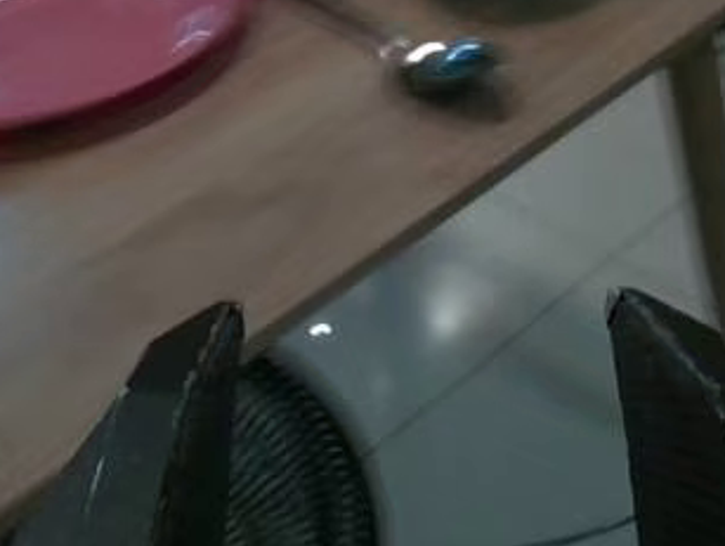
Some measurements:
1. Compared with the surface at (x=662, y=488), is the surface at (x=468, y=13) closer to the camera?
nope
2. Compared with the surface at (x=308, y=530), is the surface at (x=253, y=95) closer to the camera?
yep
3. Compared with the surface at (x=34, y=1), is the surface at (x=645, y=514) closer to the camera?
yep
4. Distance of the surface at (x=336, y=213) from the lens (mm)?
Somewhere near 392 mm.
